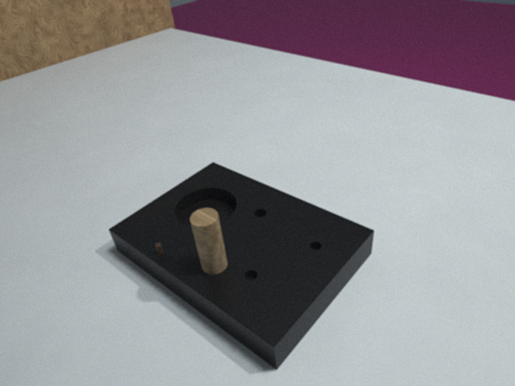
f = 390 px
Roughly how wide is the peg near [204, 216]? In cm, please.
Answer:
1.8
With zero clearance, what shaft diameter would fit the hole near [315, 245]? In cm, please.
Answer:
0.9
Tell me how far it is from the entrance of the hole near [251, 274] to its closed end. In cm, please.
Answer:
0.6
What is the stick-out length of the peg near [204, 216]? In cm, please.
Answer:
4.5
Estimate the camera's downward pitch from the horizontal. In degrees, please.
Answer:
37
